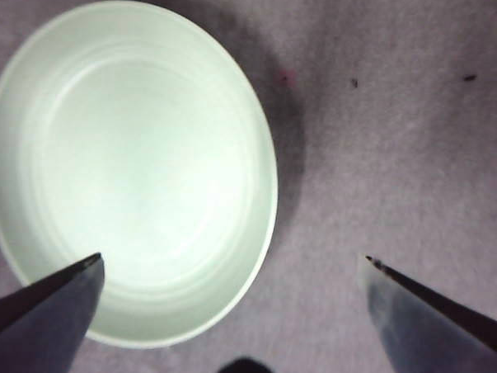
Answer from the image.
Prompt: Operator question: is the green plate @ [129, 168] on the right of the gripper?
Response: no

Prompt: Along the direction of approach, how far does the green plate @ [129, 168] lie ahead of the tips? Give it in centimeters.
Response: 11.7

